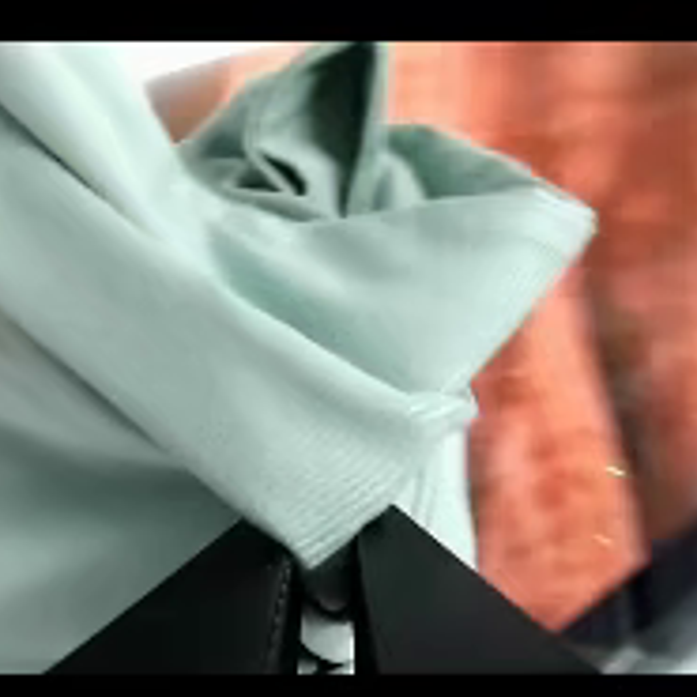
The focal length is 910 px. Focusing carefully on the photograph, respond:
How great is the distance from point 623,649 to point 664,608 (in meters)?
0.036

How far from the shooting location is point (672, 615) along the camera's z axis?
0.521m

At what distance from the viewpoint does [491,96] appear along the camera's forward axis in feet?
1.392

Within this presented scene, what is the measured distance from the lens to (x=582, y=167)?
45.4 centimetres

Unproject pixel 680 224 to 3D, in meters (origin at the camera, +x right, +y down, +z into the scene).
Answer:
(0.176, -0.066, 0.489)

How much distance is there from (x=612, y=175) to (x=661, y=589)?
0.234 m

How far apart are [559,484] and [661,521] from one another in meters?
0.081

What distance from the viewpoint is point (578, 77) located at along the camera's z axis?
17.62 inches

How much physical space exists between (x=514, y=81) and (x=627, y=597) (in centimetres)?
28.4

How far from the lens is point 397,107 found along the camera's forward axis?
401 mm

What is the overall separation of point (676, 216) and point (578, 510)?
0.164m

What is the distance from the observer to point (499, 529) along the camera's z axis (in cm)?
45.3

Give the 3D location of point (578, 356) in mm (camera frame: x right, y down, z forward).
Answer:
(117, 4, 466)

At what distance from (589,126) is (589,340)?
10.7cm

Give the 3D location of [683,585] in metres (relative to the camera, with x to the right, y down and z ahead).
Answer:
(0.193, 0.137, 0.523)

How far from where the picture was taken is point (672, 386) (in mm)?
501

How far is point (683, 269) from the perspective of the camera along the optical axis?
1.622ft

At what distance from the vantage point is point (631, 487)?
0.495m
